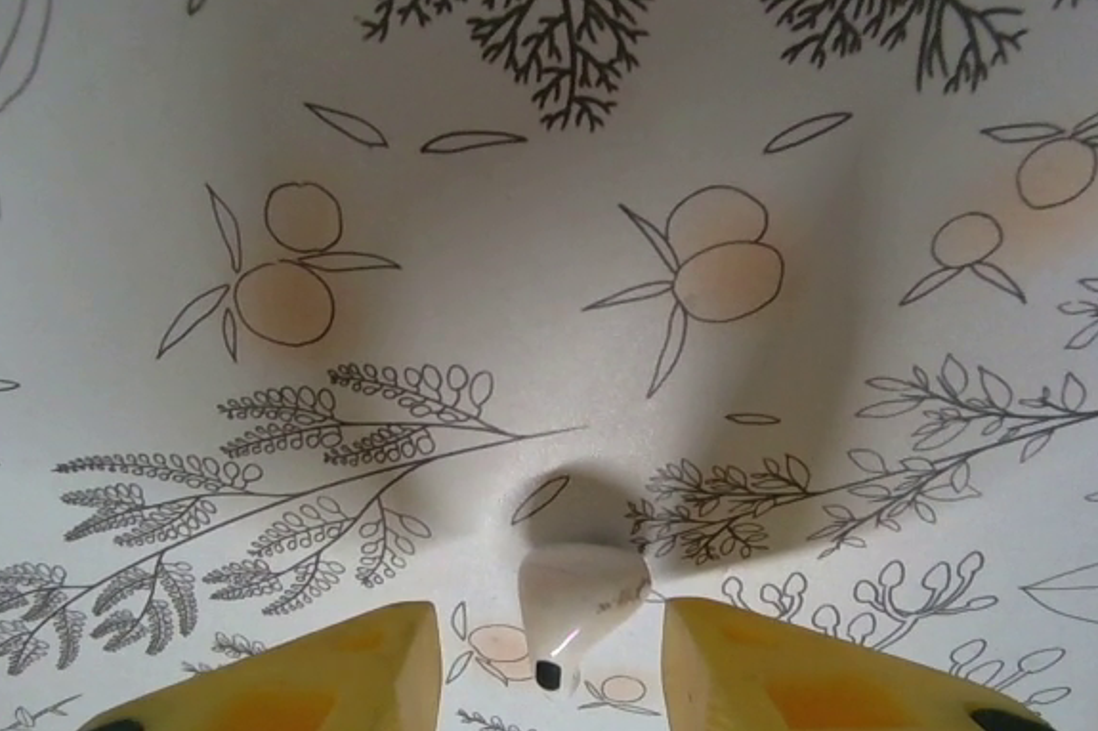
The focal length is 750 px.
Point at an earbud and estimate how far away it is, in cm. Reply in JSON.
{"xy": [581, 588], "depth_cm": 8.7}
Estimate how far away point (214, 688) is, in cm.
6.9
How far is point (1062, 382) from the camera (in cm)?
7.9
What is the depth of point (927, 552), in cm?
9.3
